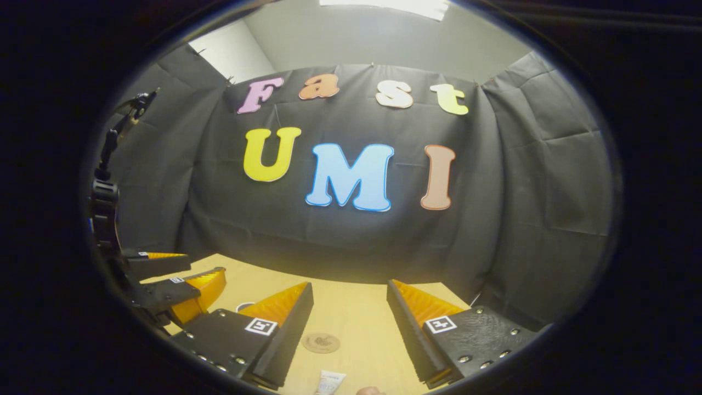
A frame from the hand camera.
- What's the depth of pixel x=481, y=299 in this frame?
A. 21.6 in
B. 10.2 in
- A
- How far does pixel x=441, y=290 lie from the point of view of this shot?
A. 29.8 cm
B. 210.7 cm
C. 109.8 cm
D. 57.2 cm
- D
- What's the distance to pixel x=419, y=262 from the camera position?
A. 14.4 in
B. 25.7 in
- B
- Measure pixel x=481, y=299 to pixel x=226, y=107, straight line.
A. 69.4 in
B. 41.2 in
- A
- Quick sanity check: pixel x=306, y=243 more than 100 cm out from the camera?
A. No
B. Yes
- A
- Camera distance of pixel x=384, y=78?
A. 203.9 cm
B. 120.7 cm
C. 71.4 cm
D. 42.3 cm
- C
